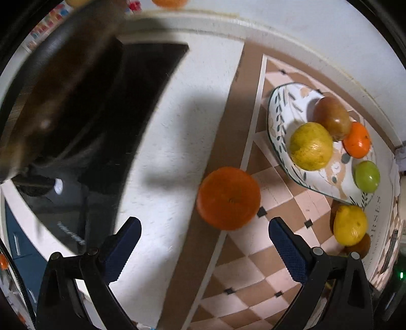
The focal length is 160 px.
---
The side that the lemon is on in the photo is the right.
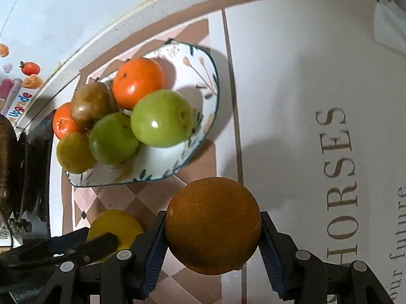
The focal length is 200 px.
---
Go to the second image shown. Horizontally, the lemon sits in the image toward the left.
